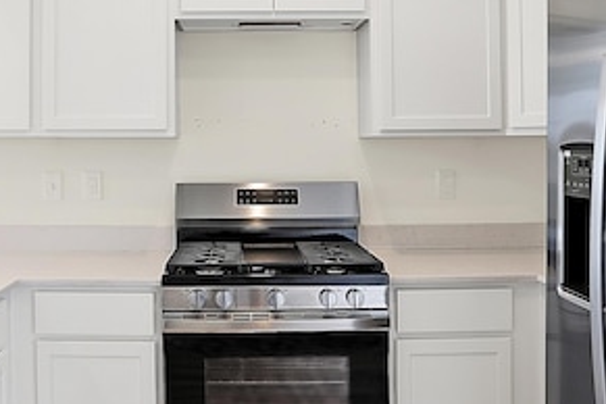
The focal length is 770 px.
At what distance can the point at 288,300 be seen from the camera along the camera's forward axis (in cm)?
244

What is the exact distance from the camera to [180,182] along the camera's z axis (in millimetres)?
3083

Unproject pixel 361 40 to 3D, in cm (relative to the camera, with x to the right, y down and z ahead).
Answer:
(22, -63, 301)

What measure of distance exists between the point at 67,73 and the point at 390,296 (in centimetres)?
137

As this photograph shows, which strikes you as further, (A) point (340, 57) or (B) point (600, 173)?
(A) point (340, 57)

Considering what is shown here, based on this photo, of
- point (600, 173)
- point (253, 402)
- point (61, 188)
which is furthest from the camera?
point (61, 188)

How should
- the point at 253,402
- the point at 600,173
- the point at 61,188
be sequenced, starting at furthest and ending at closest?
the point at 61,188
the point at 253,402
the point at 600,173

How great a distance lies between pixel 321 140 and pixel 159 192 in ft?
2.26

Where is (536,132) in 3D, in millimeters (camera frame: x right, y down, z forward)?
(817, -252, 2791)

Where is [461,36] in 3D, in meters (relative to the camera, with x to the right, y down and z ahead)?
(0.57, -0.60, 2.81)

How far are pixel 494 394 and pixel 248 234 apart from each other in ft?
3.48

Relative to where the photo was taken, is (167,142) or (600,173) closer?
(600,173)

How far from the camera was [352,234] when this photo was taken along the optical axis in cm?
310

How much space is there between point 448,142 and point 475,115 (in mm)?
333

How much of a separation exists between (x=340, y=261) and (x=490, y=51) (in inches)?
37.4

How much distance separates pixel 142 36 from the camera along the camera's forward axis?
107 inches

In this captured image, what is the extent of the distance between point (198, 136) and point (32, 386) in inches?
44.9

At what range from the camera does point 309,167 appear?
10.3ft

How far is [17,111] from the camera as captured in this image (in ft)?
8.89

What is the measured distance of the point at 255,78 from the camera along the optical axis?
308 cm

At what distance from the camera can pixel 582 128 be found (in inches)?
67.8

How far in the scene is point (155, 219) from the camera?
3096mm
